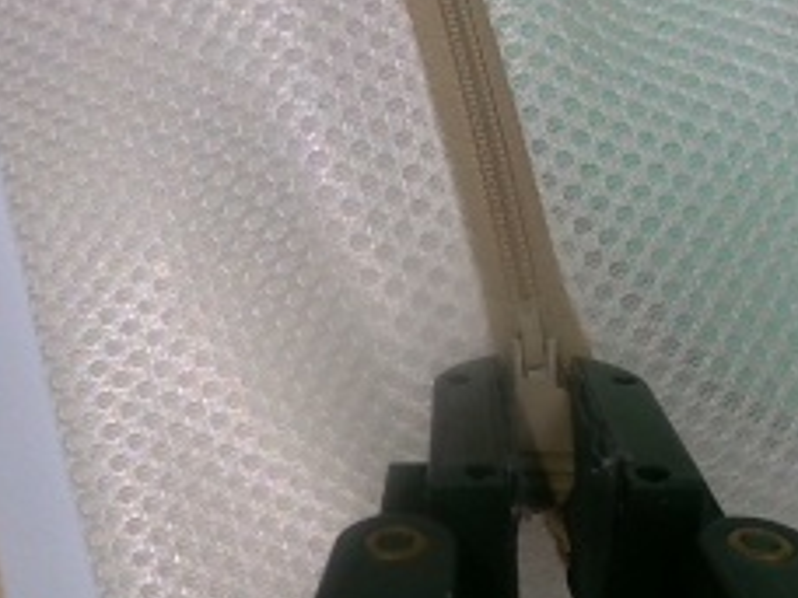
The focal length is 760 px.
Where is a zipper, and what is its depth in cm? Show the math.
Location: (533, 316)
Endpoints: (471, 239), (542, 222)
Size in the image = sqrt((542 - 471)^2 + (239 - 222)^2) = 73 px
True size: about 1.2 cm
Depth = focal length * true size / size in the image = 760 * 1.2 / 73 = 12.5 cm
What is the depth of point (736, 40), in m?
0.14
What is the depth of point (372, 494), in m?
0.13
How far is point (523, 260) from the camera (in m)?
0.12
